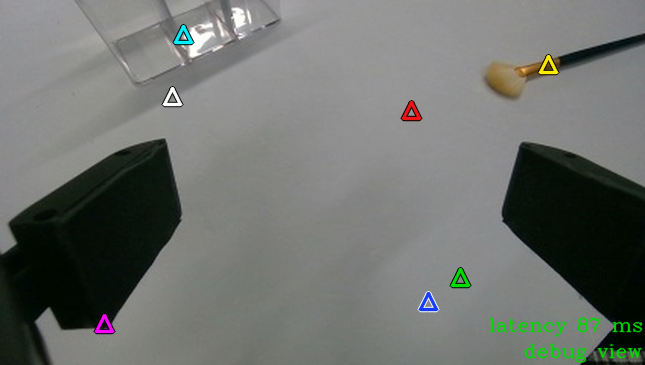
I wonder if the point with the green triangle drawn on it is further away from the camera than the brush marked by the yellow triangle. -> no
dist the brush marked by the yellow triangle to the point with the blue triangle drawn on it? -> 20 cm
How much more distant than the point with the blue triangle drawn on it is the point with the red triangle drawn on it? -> 6 cm
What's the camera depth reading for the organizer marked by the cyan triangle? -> 23 cm
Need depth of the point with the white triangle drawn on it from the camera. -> 24 cm
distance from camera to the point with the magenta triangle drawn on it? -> 6 cm
